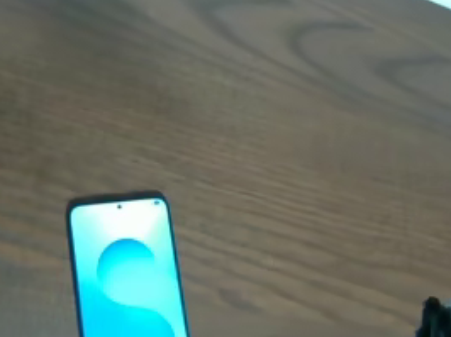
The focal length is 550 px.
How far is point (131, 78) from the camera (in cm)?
43.4
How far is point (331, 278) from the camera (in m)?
0.449
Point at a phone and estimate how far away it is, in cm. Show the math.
Position in the image: (129, 295)
Endpoints: (79, 323), (183, 311)
Apparent size = sqrt((183 - 79)^2 + (323 - 311)^2) = 105 px
Physical size ≈ 7.4 cm
Depth = focal length * physical size / apparent size = 550 * 7.4 / 105 = 38.8 cm
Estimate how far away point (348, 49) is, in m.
0.531
